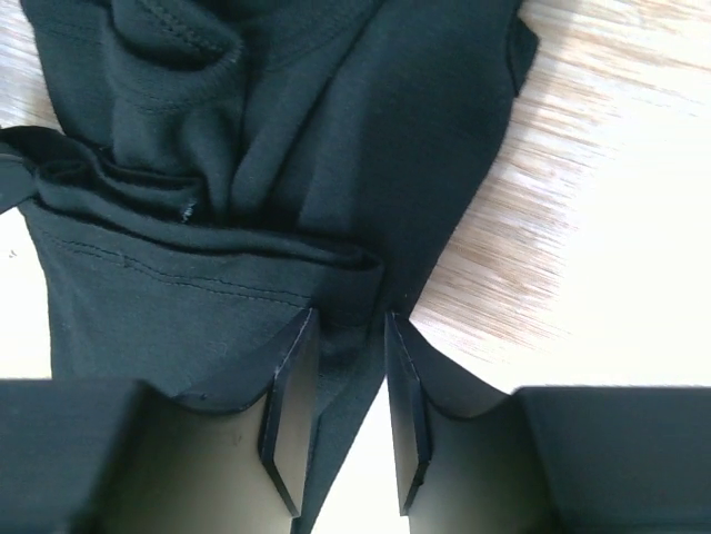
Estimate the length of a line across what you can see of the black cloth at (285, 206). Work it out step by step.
True size ≈ 14.9 cm
Endpoints: (49, 89), (426, 276)
Size in pixels = sqrt((426 - 49)^2 + (276 - 89)^2) = 421 px
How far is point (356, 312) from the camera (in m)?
0.145
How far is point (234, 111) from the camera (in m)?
0.131
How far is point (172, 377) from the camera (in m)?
0.190
